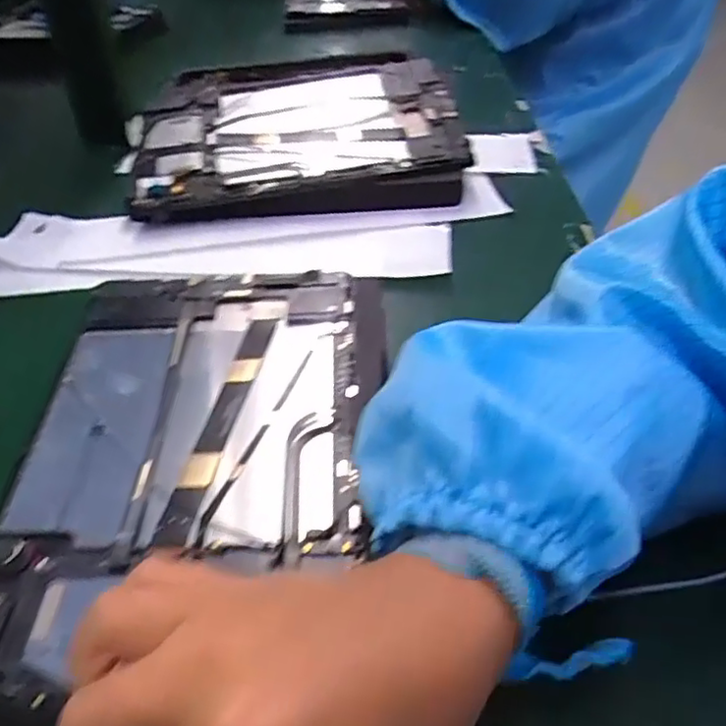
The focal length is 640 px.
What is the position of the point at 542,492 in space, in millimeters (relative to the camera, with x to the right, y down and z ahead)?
(50, 37, 181)

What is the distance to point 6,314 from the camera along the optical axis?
1.291 ft

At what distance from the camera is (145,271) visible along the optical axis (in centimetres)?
41.1

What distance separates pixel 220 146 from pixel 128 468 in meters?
0.306

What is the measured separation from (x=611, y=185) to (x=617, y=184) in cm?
1.1

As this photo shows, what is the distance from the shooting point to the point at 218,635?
0.515 feet

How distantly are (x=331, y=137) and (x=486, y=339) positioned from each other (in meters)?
0.307

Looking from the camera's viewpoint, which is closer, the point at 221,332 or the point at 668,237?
the point at 668,237

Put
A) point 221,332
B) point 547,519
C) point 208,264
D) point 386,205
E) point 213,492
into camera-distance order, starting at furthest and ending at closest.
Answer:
point 386,205
point 208,264
point 221,332
point 213,492
point 547,519

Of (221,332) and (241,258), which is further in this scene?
(241,258)

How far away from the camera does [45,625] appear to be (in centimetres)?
20.8

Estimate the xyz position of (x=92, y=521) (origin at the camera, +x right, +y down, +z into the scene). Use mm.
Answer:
(-107, 62, 239)

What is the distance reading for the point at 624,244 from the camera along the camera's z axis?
300mm

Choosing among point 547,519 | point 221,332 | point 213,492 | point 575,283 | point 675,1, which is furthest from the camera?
point 675,1

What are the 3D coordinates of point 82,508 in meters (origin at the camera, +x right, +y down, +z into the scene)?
(-0.114, 0.059, 0.244)

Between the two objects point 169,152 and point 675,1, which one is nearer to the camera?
point 169,152

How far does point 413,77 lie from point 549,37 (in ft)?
1.113

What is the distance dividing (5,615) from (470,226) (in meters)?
0.362

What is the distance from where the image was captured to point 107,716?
0.509 feet

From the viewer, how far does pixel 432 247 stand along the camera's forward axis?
0.451 m

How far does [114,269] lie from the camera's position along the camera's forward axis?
1.359 feet

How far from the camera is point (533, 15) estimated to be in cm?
76.6

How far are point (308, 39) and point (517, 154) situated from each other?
1.403 ft
